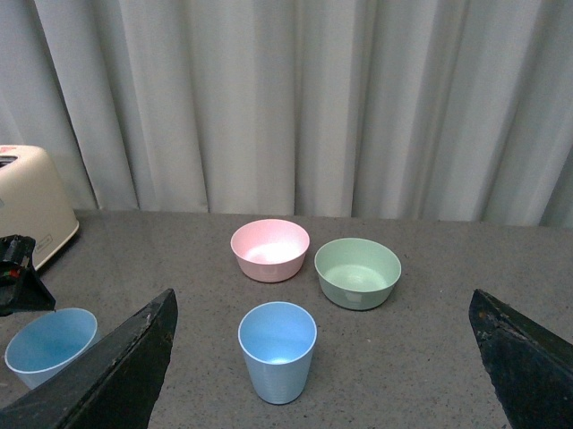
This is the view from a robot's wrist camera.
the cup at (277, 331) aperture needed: 73 millimetres
